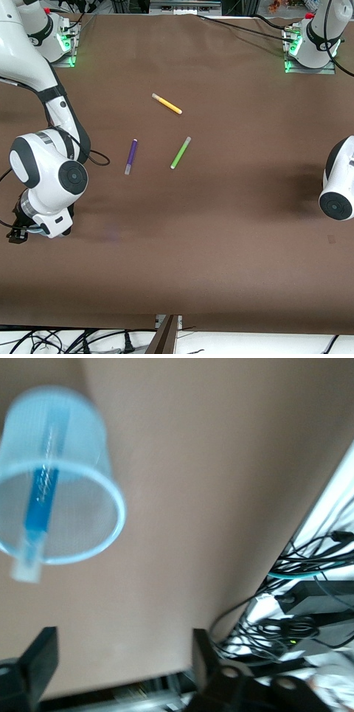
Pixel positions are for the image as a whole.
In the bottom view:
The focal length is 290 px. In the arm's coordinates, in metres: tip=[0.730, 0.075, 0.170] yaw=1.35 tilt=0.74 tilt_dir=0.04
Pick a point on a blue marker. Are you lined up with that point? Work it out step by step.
Blue marker: at (41, 494)
Spot straight below the gripper: (107, 543)
Gap right in the picture: about -0.036 m
Gap up in the picture: about 0.042 m
Picture right, in the arm's axes = (cos(yaw), sin(yaw)) = (cos(1.35), sin(1.35)) = (0.219, 0.976)
Picture up, in the arm's axes = (-sin(yaw), cos(yaw)) = (-0.976, 0.219)
Move = gap right * picture right + gap up * picture up = -0.036 * (0.219, 0.976) + 0.042 * (-0.976, 0.219) = (-0.049, -0.026) m
Goal = tip + move = (0.730, 0.075) + (-0.049, -0.026) = (0.681, 0.049) m
Distance to move = sqrt((-0.049)^2 + (-0.026)^2) = 0.055 m
Lined up (within 0.02 m)? 0.055 >= 0.02, so no
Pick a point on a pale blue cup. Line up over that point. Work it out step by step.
Pale blue cup: at (60, 417)
Spot straight below the gripper: (107, 543)
Gap right in the picture: about -0.016 m
Gap up in the picture: about 0.079 m
Picture right, in the arm's axes = (cos(yaw), sin(yaw)) = (cos(1.35), sin(1.35)) = (0.219, 0.976)
Picture up, in the arm's axes = (-sin(yaw), cos(yaw)) = (-0.976, 0.219)
Move = gap right * picture right + gap up * picture up = -0.016 * (0.219, 0.976) + 0.079 * (-0.976, 0.219) = (-0.081, 0.002) m
Goal = tip + move = (0.730, 0.075) + (-0.081, 0.002) = (0.649, 0.077) m
Distance to move = sqrt((-0.081)^2 + 0.002^2) = 0.081 m
Lined up before the move (within 0.02 m)? 0.081 >= 0.02, so no
